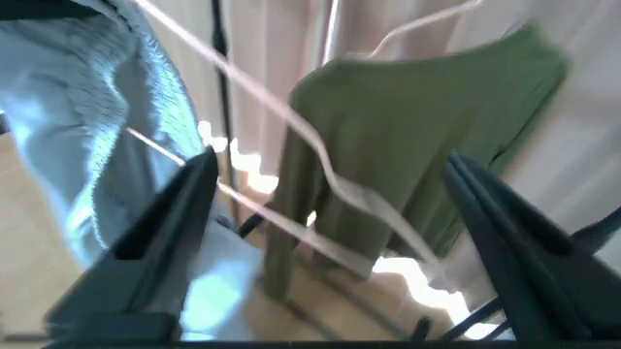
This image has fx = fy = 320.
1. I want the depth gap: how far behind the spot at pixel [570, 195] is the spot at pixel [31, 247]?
18.4 inches
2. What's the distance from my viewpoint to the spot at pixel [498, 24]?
20.5 inches
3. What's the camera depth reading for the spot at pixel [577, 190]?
25.4 inches
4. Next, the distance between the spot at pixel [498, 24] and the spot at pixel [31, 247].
60.7 inches
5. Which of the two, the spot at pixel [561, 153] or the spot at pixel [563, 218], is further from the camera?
the spot at pixel [563, 218]
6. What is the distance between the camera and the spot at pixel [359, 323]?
39.2 inches
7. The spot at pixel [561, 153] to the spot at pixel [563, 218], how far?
7.4 inches
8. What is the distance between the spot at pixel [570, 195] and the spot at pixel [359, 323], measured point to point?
26.4 inches
